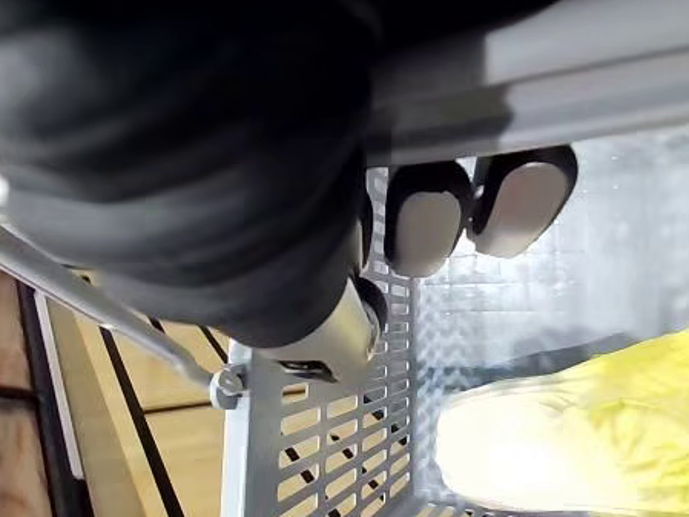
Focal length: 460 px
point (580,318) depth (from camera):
12 inches
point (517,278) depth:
13 inches
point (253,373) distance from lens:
8 inches
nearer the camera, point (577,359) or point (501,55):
point (501,55)
